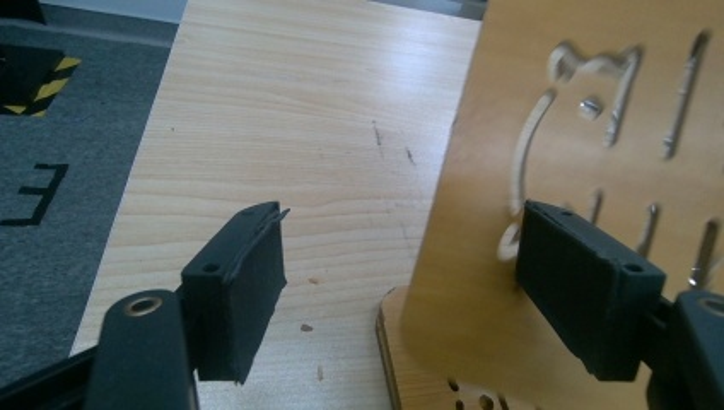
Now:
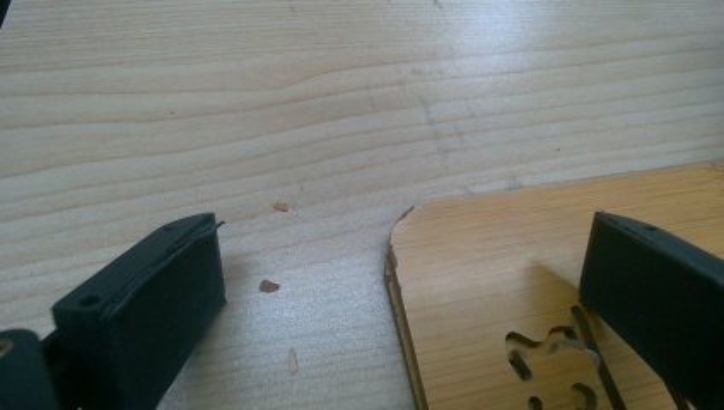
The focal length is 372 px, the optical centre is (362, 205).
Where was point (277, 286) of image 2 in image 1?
[311, 328]
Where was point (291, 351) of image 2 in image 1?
[318, 367]
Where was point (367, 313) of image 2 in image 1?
[365, 349]
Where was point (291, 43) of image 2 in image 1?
[321, 178]
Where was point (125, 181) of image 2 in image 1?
hidden
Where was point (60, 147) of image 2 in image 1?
[176, 229]
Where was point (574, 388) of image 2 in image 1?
[481, 397]
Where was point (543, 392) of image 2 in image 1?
[464, 398]
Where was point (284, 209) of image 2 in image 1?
[316, 282]
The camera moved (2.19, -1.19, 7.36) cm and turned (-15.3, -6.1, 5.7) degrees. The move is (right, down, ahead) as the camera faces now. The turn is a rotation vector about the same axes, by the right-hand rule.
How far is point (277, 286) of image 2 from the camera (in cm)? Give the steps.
Match in image 1: (311, 328)
Lens distortion: small
With the camera's turn undone = (311, 328) rotated by (15.3, 6.1, -5.7) degrees = (360, 226)
Disparity in x = 360 - 277 = 83 px
Pixels from centre = 360 - 362 = -2 px
Depth = (focal length · move right - pixels from centre · move ahead) / disparity = (372 · 2.19 - (-2) · 7.36) / 83 = (814.68 - (-14.72)) / 83 = 829.4 / 83 = 10.0 cm
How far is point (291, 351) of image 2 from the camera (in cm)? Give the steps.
Match in image 1: (318, 367)
Lens distortion: small
With the camera's turn undone = (318, 367) rotated by (15.3, 6.1, -5.7) degrees = (370, 260)
Disparity in y = 260 - 351 = -91 px
Pixels from centre = 260 - 205 = 55 px
Depth = (focal length · move down - pixels from centre · move ahead) / disparity = (372 · (-1.19) - 55 · 7.36) / (-91) = (-442.68 - 404.8) / (-91) = -847.48 / (-91) = 9.3 cm
